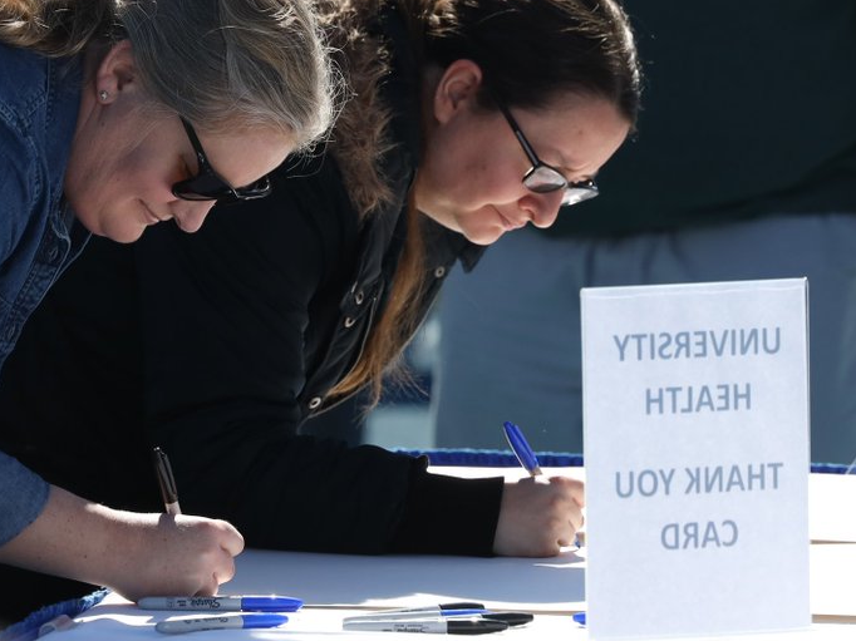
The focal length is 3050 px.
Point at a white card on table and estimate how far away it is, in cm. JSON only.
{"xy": [697, 457], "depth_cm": 226.4}
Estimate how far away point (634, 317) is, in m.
2.269
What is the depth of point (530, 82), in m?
2.834
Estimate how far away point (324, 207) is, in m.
2.693
